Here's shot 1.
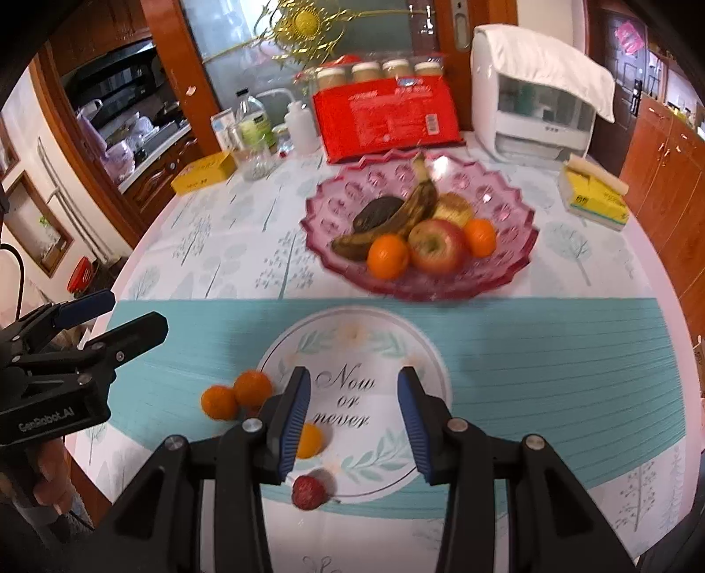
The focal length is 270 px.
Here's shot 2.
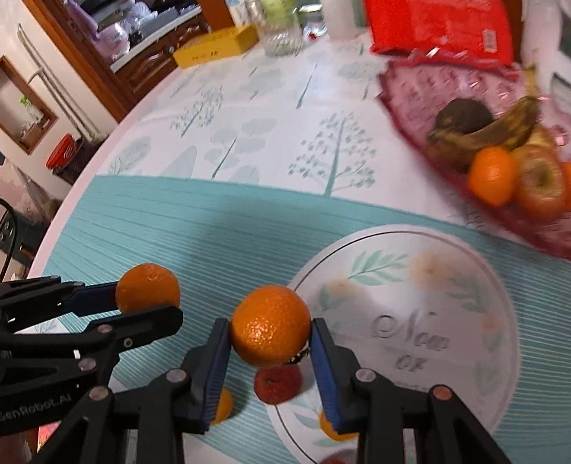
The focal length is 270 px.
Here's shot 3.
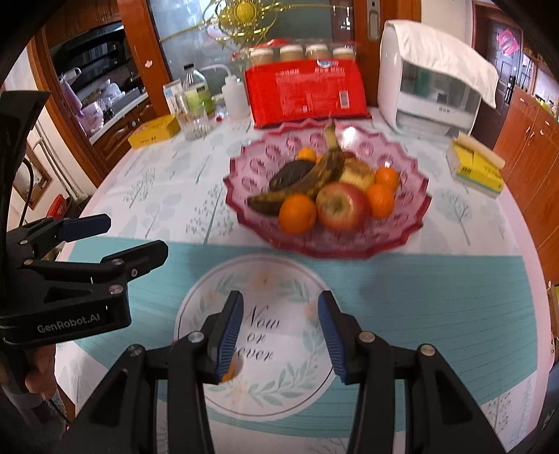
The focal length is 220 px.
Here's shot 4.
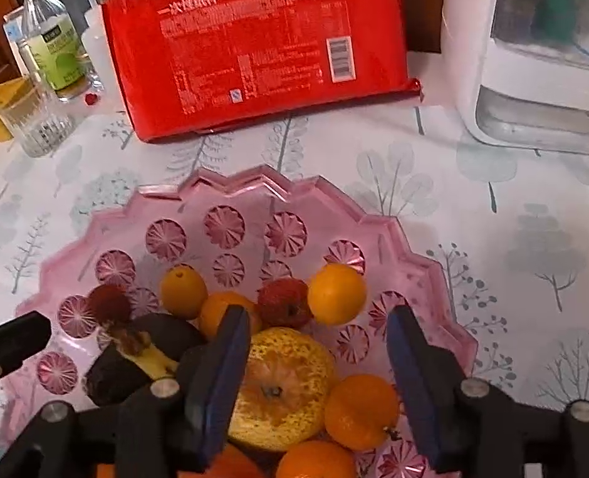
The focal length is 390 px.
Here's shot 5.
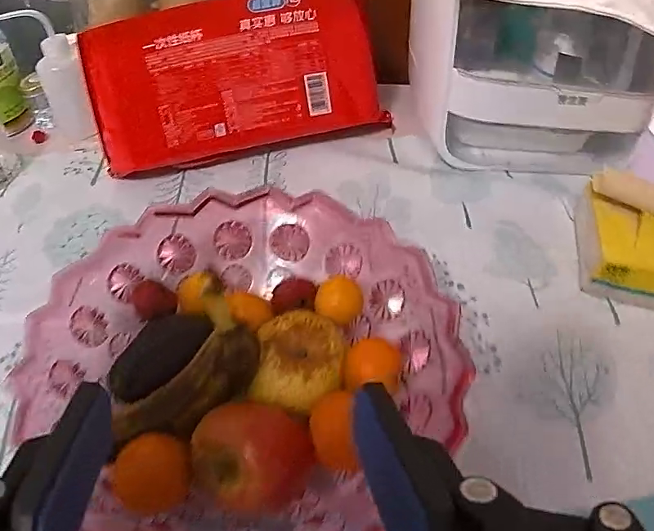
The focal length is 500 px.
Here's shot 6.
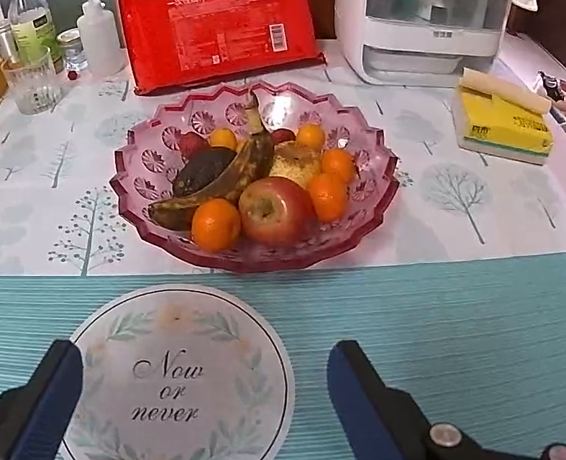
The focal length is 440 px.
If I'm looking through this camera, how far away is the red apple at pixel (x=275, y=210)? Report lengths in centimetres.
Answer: 37.6 centimetres
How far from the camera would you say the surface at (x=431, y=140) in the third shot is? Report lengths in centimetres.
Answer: 40.3 centimetres
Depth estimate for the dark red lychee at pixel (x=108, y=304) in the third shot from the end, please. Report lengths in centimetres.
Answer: 22.1 centimetres
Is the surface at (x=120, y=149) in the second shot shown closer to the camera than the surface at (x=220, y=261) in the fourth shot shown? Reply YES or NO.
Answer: NO
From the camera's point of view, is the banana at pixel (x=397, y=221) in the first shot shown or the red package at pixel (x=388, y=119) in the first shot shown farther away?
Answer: The red package
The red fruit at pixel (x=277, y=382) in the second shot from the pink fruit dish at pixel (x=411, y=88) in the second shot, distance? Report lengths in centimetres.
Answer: 28.9 centimetres
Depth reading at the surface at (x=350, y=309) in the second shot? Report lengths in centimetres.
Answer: 18.1 centimetres
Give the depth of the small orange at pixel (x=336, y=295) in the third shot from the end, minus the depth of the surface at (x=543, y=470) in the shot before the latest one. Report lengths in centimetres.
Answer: -9.9 centimetres
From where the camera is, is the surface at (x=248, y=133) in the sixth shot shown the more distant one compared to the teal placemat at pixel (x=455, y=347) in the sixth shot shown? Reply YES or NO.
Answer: YES
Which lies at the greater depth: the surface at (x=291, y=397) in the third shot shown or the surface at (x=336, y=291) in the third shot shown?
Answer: The surface at (x=336, y=291) in the third shot shown
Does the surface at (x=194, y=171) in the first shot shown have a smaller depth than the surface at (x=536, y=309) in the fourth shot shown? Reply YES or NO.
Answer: NO
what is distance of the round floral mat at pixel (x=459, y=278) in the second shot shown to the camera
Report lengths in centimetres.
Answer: 17.1 centimetres
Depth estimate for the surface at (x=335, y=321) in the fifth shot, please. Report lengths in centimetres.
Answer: 32.3 centimetres
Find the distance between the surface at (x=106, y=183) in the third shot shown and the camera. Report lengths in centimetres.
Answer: 46.7 centimetres
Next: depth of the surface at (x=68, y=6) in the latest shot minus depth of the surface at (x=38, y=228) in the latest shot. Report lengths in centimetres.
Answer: 18.8 centimetres
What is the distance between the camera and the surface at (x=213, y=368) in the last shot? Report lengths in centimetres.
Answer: 34.9 centimetres
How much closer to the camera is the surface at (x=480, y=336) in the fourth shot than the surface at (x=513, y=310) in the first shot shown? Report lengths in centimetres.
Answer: 3.5 centimetres
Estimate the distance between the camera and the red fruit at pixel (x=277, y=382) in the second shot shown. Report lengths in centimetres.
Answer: 14.2 centimetres
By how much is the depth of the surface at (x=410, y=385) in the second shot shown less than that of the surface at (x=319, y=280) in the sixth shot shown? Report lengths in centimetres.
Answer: 26.9 centimetres
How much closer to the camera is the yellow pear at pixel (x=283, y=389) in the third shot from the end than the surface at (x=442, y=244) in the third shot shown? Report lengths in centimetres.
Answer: 7.6 centimetres
